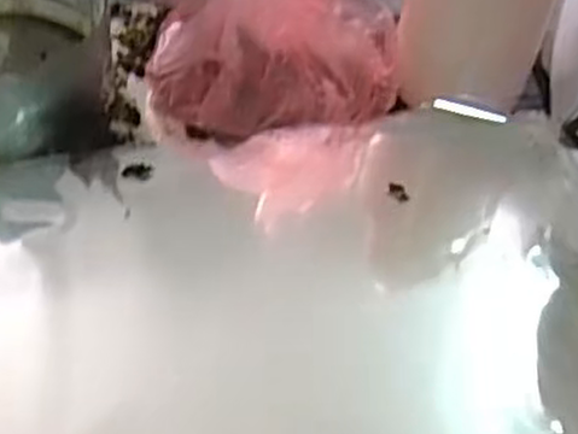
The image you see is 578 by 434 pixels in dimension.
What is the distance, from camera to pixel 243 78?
620 millimetres

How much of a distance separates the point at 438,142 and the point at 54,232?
11.25 inches

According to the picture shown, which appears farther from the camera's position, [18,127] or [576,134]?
[576,134]

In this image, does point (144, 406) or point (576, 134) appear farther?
point (576, 134)

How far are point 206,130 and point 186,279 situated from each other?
0.119m

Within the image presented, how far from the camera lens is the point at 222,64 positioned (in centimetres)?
61.9

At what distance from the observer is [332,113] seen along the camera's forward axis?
0.631 metres

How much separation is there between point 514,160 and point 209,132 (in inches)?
8.37

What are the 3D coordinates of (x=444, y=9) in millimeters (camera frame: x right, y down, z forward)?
(106, -142, 623)

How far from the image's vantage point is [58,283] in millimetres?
531

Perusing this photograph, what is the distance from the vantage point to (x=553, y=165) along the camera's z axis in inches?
24.72

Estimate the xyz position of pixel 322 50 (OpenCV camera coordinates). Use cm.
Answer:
(2.3, -11.2, 61.0)

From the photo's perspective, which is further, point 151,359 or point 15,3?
point 15,3

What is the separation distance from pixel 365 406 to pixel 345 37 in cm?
24.4

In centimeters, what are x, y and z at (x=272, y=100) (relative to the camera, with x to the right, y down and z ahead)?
(-1.1, -7.9, 62.0)

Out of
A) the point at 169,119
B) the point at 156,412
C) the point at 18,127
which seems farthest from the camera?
the point at 169,119

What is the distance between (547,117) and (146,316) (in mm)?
331

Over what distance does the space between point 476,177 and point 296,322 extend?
7.71 inches

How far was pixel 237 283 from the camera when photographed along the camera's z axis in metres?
0.563

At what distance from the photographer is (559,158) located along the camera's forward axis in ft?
2.066

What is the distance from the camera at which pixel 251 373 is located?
1.664ft

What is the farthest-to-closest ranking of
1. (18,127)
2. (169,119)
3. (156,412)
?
(169,119), (18,127), (156,412)

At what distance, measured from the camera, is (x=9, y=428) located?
0.468 metres
